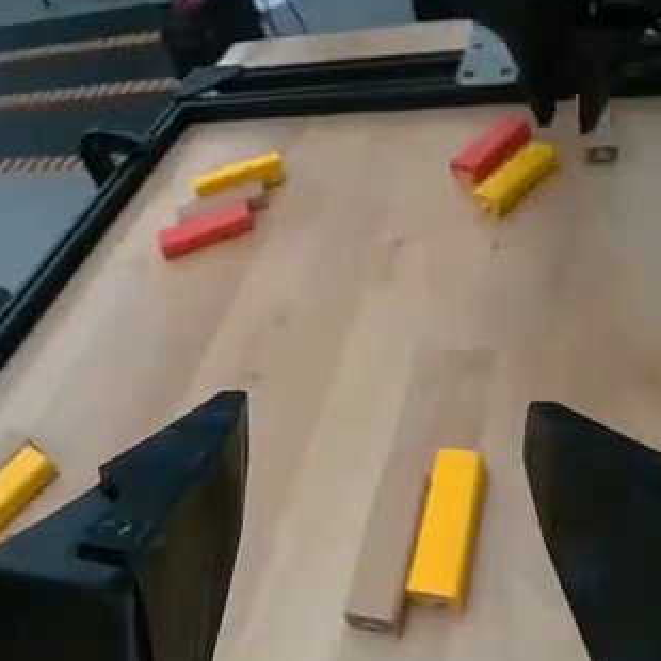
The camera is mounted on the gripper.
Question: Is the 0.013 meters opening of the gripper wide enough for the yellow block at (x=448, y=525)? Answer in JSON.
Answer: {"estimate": false}

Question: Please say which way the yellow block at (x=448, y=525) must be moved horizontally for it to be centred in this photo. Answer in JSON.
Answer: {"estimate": "left"}

